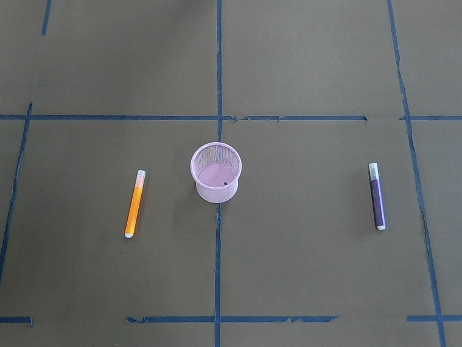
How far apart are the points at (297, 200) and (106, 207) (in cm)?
37.2
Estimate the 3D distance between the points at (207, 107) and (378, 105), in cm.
36.6
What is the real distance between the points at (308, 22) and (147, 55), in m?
0.377
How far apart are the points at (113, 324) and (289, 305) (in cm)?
31.5
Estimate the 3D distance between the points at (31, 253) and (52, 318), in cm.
12.5
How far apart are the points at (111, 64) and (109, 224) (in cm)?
35.8
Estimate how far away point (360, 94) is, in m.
0.924
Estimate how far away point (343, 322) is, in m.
0.758
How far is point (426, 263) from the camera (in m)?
0.793
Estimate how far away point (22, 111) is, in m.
0.897
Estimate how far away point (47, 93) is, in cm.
91.5
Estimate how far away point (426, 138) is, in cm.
88.5
